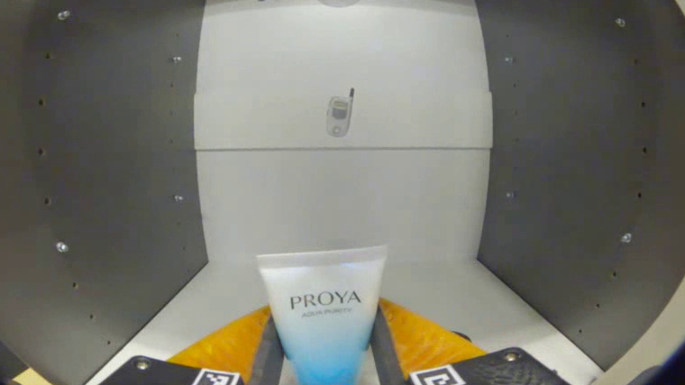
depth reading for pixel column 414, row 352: 92mm
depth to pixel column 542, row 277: 220mm
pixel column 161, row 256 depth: 248mm
